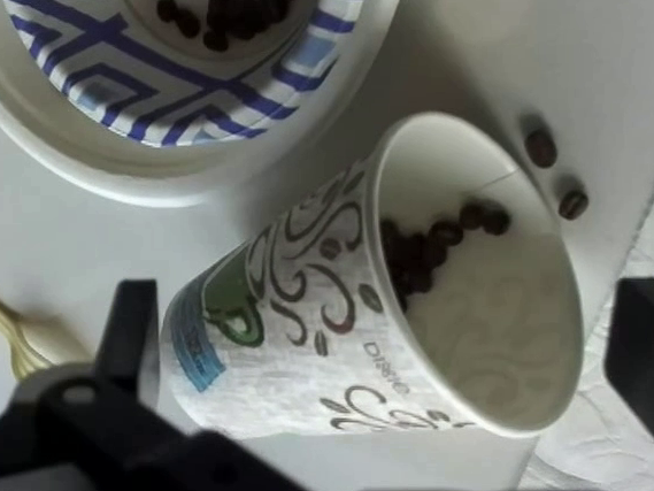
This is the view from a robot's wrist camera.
**Range to the cup @ (294,331)? Tell me briefly. Don't guess: give "absent" if it isn't shown.**
0.234m.

**quick q: point (592,213) under 0.4m from the cam? Yes or no?**
yes

